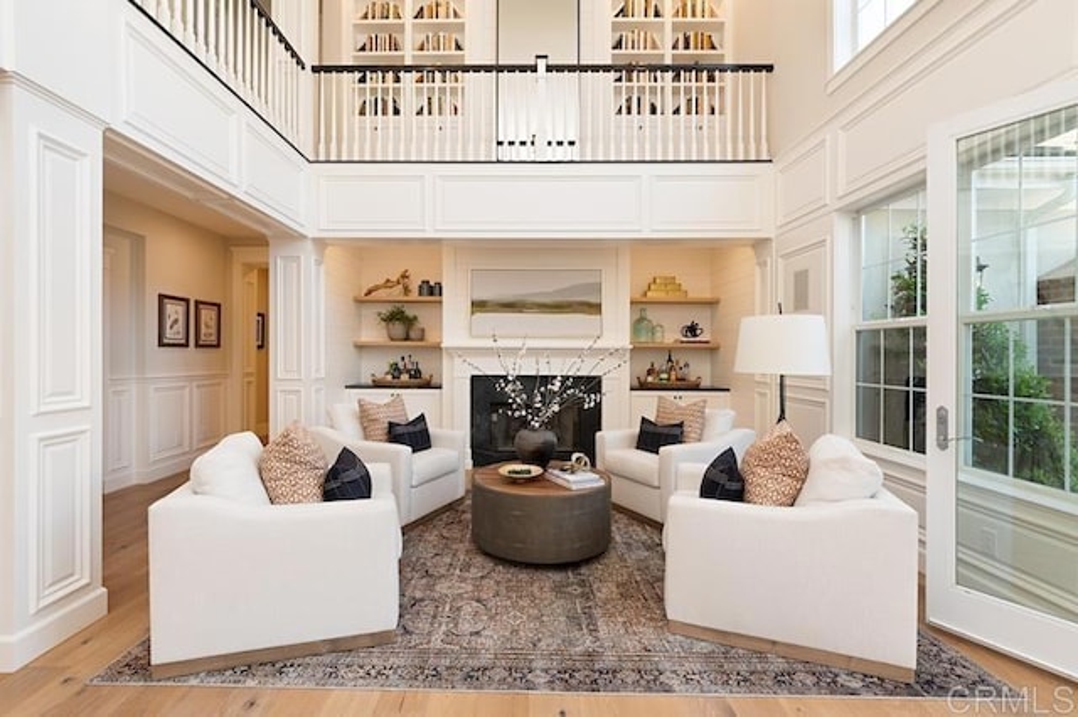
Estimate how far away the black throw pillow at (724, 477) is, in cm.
238.8
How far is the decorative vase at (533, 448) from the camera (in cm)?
333.2
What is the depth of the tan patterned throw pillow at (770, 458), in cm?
229.5
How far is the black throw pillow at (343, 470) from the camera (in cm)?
234.6
